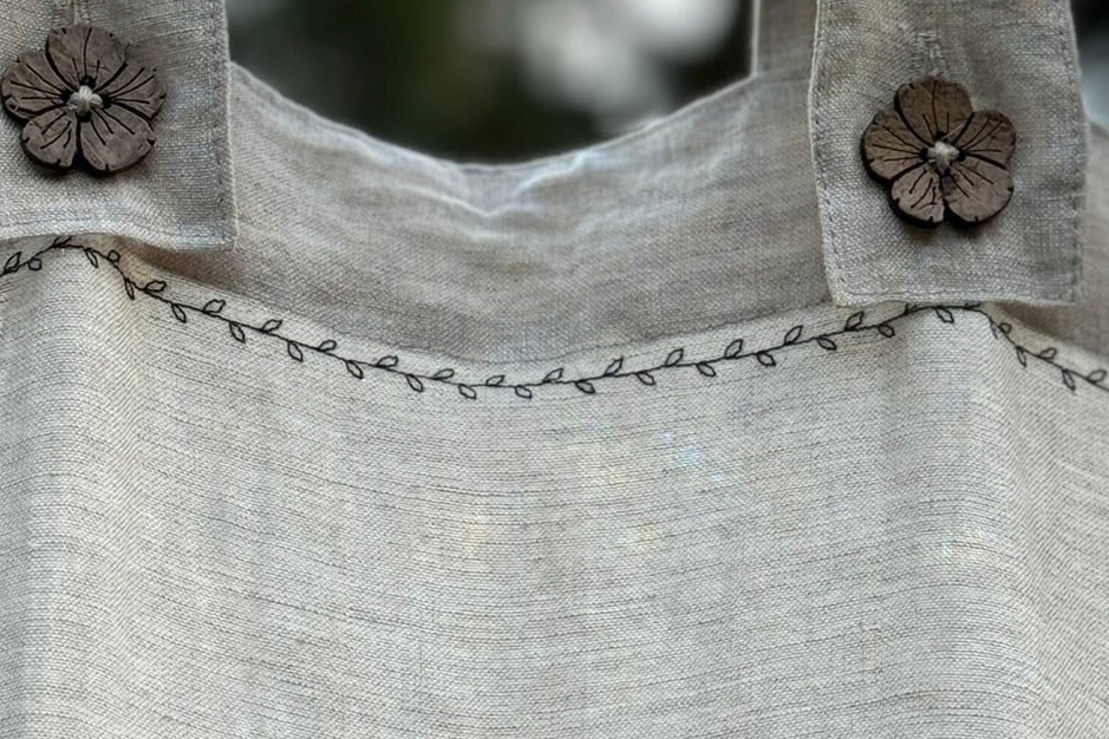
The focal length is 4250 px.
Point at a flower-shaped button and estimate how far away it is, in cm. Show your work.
Position in the image: (83, 102)
Opposite edges: (5, 70), (152, 131)
Apparent span = sqrt((152 - 5)^2 + (131 - 70)^2) = 159 px
Real span ≈ 3.1 cm
Distance from the camera = focal length * real span / apparent span = 4250 * 3.1 / 159 = 82.9 cm
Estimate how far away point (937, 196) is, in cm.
84.6
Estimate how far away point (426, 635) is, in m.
0.834
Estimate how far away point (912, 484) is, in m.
0.830
